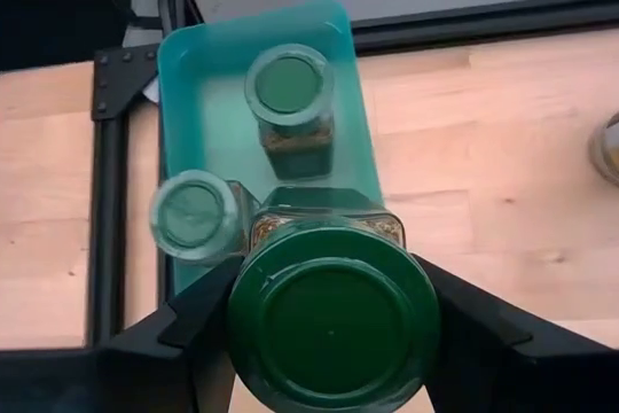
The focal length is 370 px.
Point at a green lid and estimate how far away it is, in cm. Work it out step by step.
Pixel: (289, 80)
Edges: (256, 84), (321, 84)
Apparent size = 321 − 256 = 65 px
Real size ≈ 3.2 cm
Depth = focal length × real size / apparent size = 370 × 3.2 / 65 = 18.2 cm
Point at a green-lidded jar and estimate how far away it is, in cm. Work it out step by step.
Pixel: (335, 314)
Edges: (228, 314), (438, 314)
Apparent size = 438 − 228 = 210 px
Real size ≈ 4.3 cm
Depth = focal length × real size / apparent size = 370 × 4.3 / 210 = 7.6 cm
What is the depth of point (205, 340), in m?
0.069
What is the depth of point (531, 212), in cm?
26.1
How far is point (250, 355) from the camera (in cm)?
7.8
